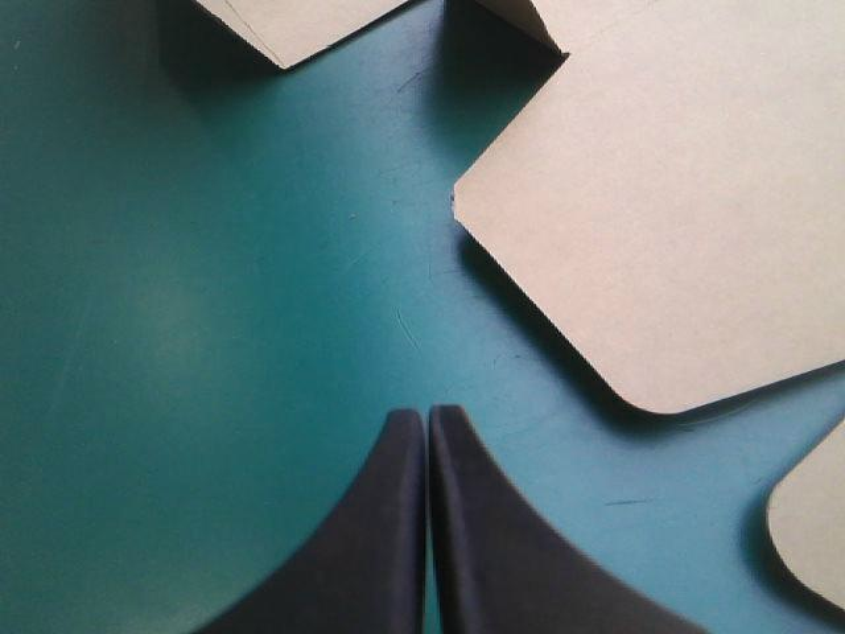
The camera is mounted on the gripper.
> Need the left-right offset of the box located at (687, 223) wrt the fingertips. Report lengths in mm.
right by 108 mm
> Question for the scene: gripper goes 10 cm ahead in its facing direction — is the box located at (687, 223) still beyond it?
yep
